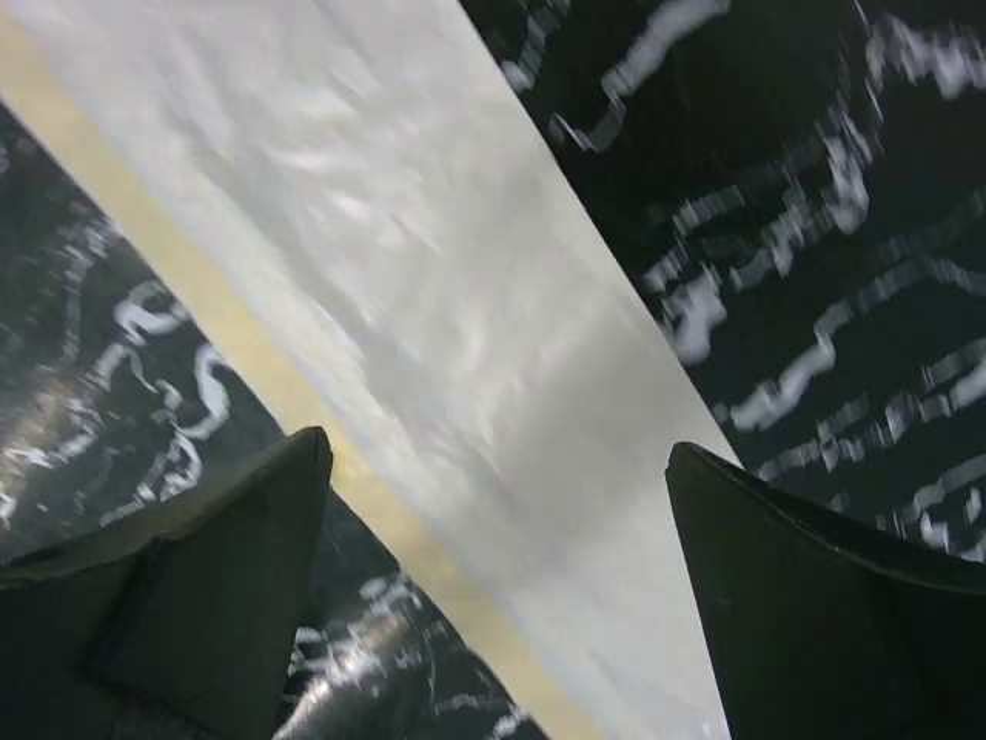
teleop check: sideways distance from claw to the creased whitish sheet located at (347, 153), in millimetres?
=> For the creased whitish sheet located at (347, 153): 59 millimetres to the left.
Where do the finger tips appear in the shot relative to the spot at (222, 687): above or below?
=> The finger tips appear above the spot at (222, 687) in the shot.
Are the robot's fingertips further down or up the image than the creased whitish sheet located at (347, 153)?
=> In the image, the robot's fingertips appear further down.
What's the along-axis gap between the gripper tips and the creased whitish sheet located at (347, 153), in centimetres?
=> Close to 14.4 centimetres.
